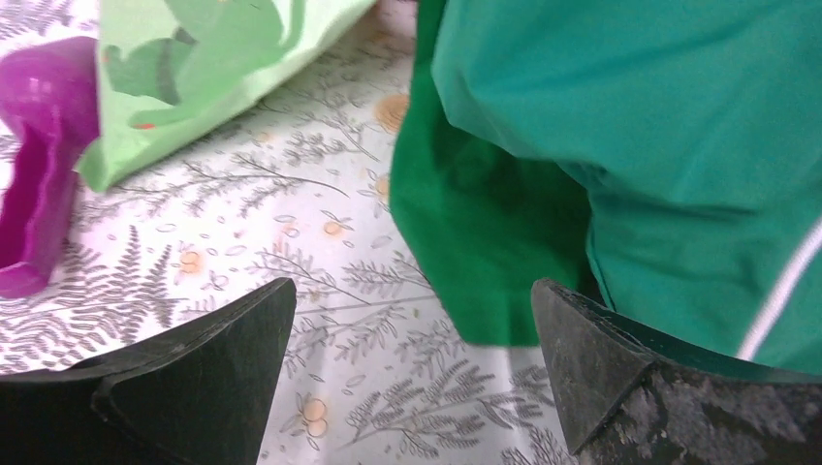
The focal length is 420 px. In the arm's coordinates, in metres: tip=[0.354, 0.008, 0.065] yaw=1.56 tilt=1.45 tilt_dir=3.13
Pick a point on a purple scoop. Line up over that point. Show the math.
Purple scoop: at (47, 72)
Where the gripper would land: (412, 347)
Error right in the picture: about -0.219 m
Error up in the picture: about 0.151 m
Picture right, in the arm's axes = (cos(yaw), sin(yaw)) = (cos(1.56), sin(1.56)) = (0.011, 1.000)
Picture up, in the arm's axes = (-sin(yaw), cos(yaw)) = (-1.000, 0.011)
Move = error right * picture right + error up * picture up = -0.219 * (0.011, 1.000) + 0.151 * (-1.000, 0.011) = (-0.153, -0.217) m
New position = tip + move = (0.354, 0.008) + (-0.153, -0.217) = (0.201, -0.209) m
Length of the move = sqrt((-0.153)^2 + (-0.217)^2) = 0.266 m
Already lined up (within 0.02 m)? 0.266 >= 0.02, so no
